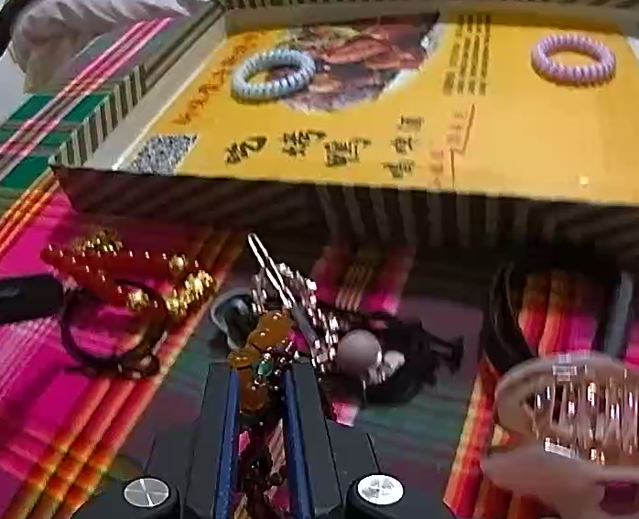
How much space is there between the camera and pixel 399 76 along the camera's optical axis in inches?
12.66

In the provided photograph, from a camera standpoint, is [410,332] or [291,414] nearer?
[291,414]

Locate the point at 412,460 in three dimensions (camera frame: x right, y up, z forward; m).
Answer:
(0.031, -0.064, 0.171)

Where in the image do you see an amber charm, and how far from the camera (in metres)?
[264,335], 0.144 metres

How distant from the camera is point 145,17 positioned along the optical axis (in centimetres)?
67.5

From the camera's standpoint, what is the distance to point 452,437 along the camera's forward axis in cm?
17.4

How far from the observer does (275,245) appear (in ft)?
0.822

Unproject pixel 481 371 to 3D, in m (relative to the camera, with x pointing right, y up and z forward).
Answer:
(0.057, -0.039, 0.189)

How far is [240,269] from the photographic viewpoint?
245 mm

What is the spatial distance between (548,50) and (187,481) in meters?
0.324

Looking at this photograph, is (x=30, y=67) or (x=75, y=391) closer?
(x=75, y=391)

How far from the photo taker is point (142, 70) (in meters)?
0.337

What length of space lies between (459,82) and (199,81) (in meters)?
0.179

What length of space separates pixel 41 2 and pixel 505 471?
34.21 inches

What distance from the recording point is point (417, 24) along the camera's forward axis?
1.218 ft

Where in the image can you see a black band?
(551, 313)

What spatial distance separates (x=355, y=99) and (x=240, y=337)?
166mm

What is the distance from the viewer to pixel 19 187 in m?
0.331

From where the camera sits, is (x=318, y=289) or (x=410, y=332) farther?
(x=318, y=289)
